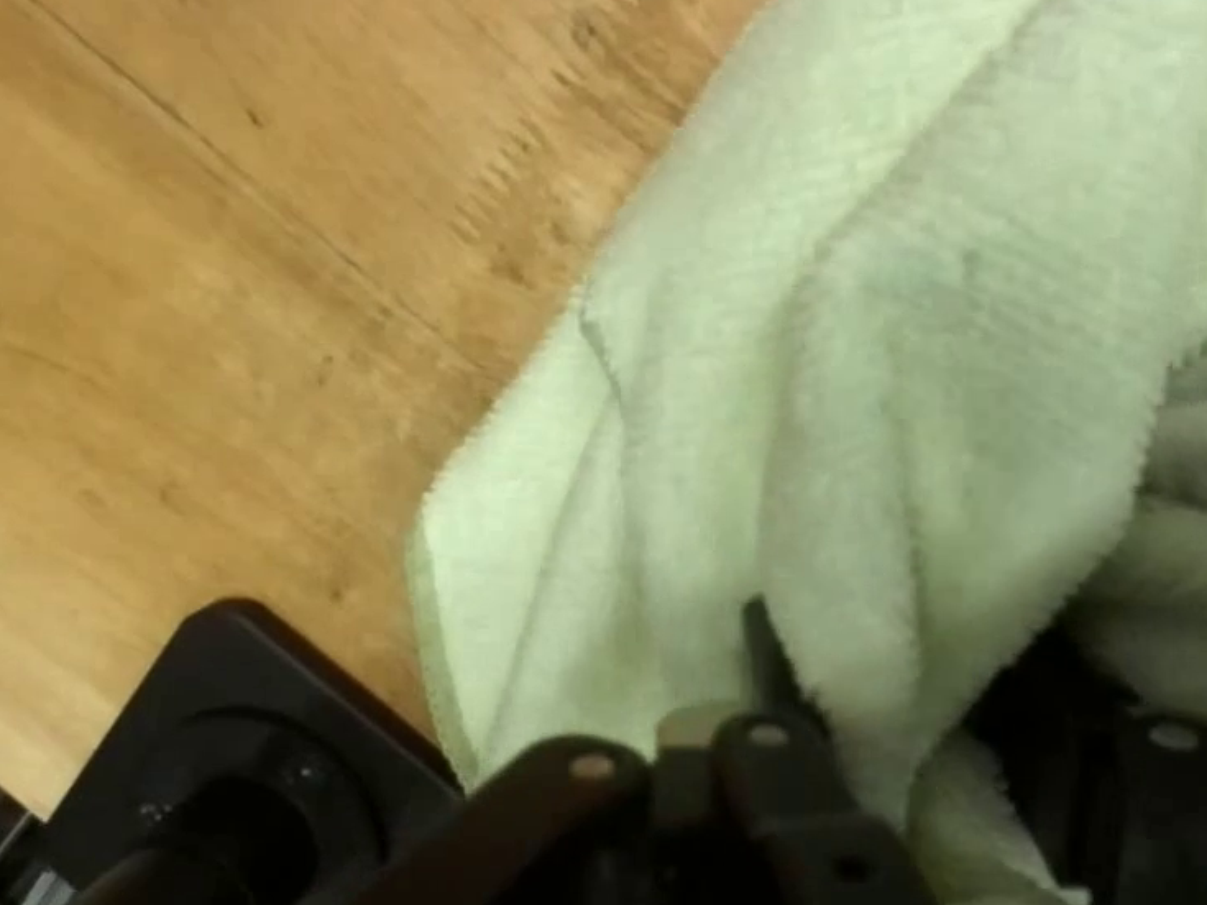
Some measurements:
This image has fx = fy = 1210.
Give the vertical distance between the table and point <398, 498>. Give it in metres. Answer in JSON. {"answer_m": 0.000}
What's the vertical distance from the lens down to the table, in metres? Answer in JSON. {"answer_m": 0.211}
